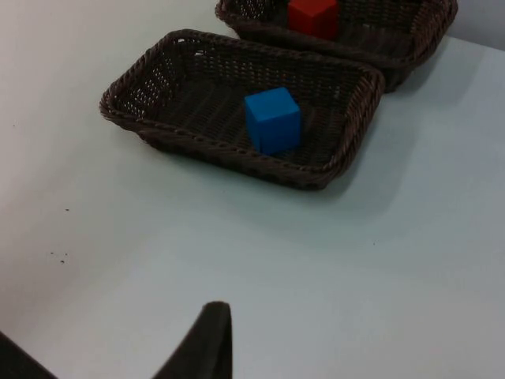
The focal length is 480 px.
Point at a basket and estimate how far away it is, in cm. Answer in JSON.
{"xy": [179, 98], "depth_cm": 62.3}
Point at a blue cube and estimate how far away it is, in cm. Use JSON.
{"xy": [272, 112], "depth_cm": 51.3}
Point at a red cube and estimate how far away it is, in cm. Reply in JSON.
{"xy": [312, 17], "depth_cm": 63.5}
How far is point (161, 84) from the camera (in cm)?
61.7
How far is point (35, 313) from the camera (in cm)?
44.4
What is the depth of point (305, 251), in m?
0.473
